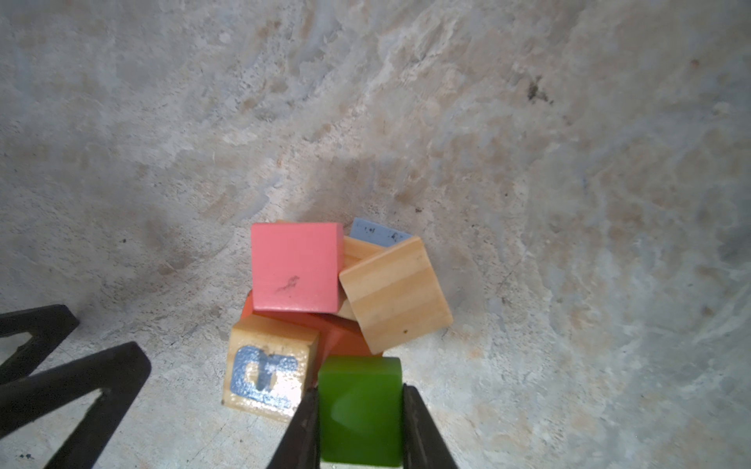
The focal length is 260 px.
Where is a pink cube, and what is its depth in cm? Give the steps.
Location: (295, 266)
Edge pixels: (252, 267), (342, 267)
Size in pixels = 342 - 252 = 90 px
Actual size ~ 3.2 cm
Depth = focal length * actual size / size in pixels = 260 * 3.2 / 90 = 9.2 cm
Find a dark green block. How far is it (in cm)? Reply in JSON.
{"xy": [360, 418], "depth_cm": 8.4}
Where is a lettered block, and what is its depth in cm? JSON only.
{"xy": [268, 371], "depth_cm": 9.5}
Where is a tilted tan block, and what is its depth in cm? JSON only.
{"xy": [396, 294], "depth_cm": 8.9}
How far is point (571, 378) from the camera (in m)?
0.130
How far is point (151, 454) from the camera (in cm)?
15.5
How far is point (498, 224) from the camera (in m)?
0.126
